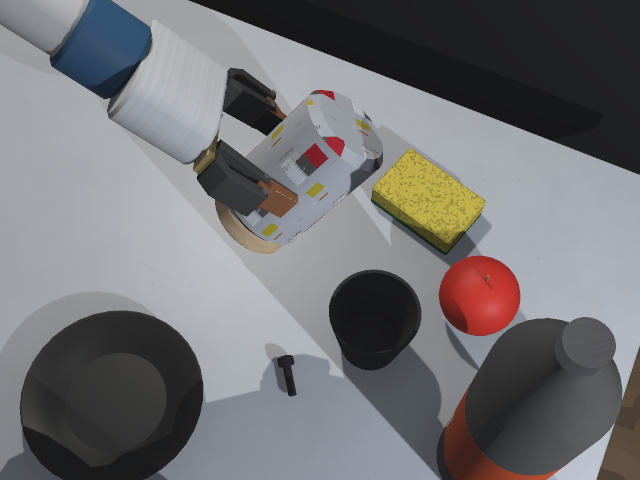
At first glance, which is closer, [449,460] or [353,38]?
[449,460]

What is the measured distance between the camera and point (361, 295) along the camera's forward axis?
30.66 inches

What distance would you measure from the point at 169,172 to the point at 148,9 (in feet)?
0.71

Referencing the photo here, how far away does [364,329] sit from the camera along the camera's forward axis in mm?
805

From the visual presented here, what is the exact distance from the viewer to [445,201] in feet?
2.75

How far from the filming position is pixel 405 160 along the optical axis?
0.86m

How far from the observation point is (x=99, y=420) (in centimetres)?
76.5

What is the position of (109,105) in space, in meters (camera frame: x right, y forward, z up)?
(-0.137, 0.559, 0.088)

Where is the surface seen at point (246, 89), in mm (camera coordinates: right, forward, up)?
(-54, 628, 110)

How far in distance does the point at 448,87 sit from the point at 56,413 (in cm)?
67.2

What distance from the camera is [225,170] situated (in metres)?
0.56

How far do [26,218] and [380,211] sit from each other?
354mm

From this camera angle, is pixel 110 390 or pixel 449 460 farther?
pixel 110 390

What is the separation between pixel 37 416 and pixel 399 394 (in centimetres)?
32.2

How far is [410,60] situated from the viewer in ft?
3.76

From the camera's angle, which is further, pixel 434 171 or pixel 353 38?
pixel 353 38

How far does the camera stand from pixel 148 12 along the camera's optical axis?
3.191ft

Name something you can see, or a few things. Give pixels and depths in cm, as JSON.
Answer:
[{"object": "jar", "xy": [309, 168], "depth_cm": 58.9}, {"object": "cup", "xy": [374, 317], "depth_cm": 81.0}]
